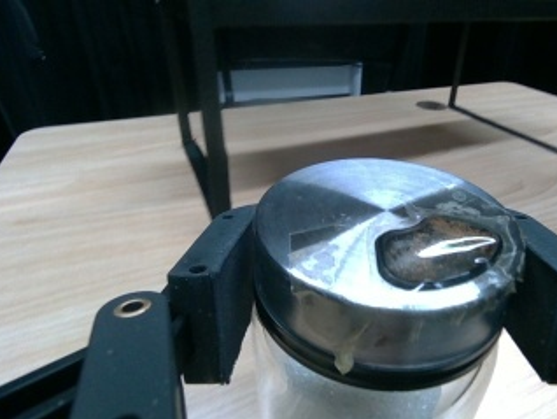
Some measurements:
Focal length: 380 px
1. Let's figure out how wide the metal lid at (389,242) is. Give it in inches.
1.9 in
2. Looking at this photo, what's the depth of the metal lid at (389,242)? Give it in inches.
3.0 in
